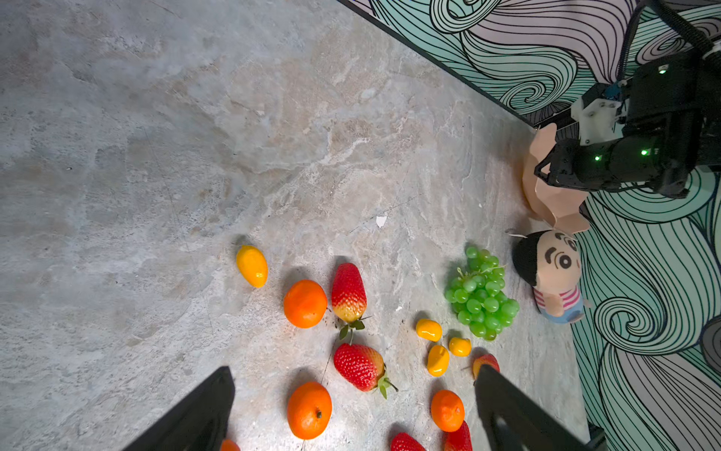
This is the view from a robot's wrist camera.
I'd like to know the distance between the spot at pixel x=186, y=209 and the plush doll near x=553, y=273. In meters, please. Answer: 0.539 meters
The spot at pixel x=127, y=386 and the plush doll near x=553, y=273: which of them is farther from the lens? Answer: the plush doll near x=553, y=273
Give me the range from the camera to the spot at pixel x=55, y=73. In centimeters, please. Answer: 19.7 centimeters
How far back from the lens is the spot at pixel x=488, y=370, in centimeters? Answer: 8.9 centimeters
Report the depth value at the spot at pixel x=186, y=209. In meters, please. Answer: 0.227 meters
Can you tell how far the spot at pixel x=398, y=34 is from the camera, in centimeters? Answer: 46.9 centimeters
